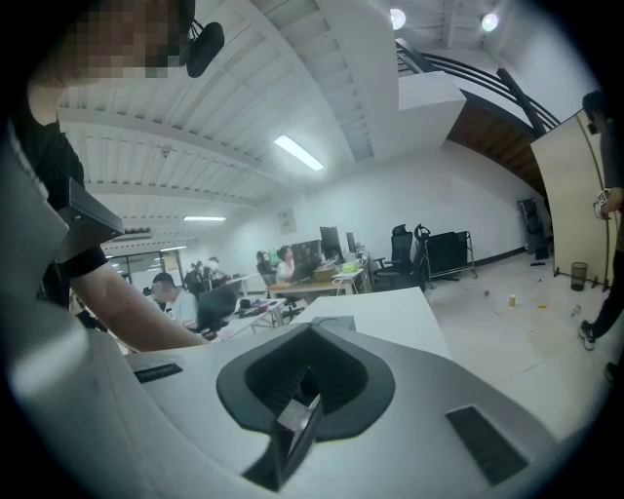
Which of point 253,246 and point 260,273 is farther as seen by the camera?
point 253,246

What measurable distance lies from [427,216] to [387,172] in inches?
60.20

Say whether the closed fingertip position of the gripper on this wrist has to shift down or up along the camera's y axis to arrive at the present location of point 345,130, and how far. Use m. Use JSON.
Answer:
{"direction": "up", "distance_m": 2.603}

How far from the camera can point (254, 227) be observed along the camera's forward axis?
5.175m

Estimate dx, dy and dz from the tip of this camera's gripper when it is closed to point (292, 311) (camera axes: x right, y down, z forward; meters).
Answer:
(-0.302, 1.255, 2.782)

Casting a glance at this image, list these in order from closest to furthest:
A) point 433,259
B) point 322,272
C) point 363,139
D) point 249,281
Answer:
point 322,272 < point 433,259 < point 363,139 < point 249,281

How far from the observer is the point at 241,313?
1117 millimetres

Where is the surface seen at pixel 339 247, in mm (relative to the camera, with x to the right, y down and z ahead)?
(484, -16, 2205)

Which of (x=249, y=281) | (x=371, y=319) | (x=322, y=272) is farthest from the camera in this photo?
(x=249, y=281)

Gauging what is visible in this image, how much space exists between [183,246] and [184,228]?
30.07 inches

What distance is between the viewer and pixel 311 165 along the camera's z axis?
290.5 cm

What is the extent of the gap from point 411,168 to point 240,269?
6.763 m

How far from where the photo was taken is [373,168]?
11.495 ft

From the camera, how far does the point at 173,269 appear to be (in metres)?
5.126

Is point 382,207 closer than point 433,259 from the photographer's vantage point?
No

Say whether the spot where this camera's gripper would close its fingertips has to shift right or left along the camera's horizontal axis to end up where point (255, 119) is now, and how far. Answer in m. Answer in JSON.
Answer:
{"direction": "left", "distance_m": 0.867}

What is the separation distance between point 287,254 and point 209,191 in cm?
332.6

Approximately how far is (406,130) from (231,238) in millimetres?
6606

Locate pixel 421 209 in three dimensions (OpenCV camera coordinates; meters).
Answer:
(2.847, -0.981, 3.085)

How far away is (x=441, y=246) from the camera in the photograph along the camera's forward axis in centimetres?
249.5

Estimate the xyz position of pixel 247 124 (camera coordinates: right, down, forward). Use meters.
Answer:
(-1.045, -2.135, 1.981)

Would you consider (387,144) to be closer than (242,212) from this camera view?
Yes

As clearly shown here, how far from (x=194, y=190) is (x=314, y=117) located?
363.1 centimetres

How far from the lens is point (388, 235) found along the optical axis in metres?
3.501

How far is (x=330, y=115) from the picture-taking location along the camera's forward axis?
1941 millimetres

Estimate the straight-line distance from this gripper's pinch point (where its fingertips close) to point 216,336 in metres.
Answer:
1.053

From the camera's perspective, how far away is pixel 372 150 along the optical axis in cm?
304.4
